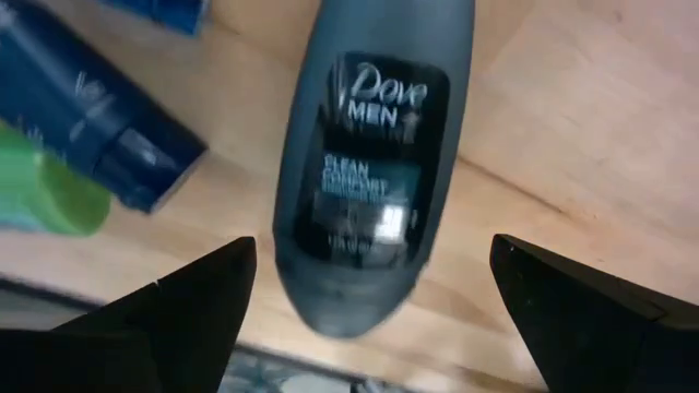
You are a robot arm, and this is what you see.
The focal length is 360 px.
How far away does the grey oval bottle @ (367,164) sit from the point where this was shot, in metres?
I'd estimate 0.082 m.
distance from camera to the spot at (480,127), in metres?
It's roughly 0.108 m from the lens.
The spot at (398,286) vs the spot at (168,281), which is nearer the lens?
The spot at (168,281) sits closer.
